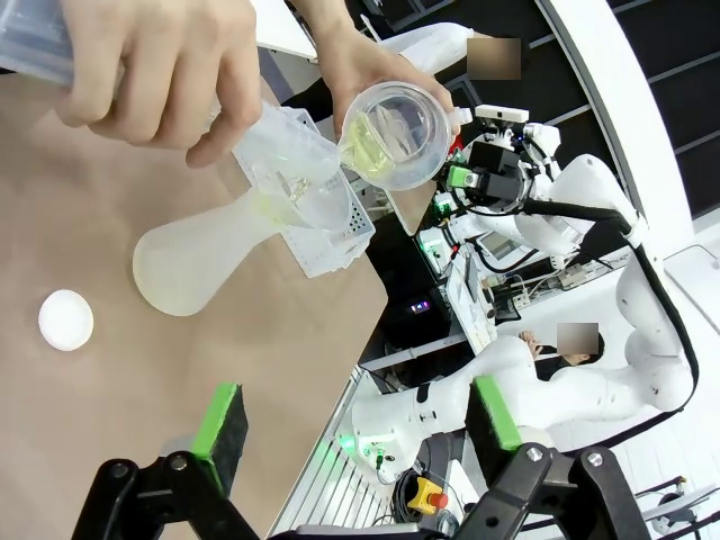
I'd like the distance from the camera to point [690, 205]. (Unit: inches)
134.3in.
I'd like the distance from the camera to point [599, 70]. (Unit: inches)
126.7in.
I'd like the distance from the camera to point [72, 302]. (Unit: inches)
11.9in.
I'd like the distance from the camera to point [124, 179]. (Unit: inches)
16.2in.
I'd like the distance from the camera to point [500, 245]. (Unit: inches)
105.7in.
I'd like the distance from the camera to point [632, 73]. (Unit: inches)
121.8in.
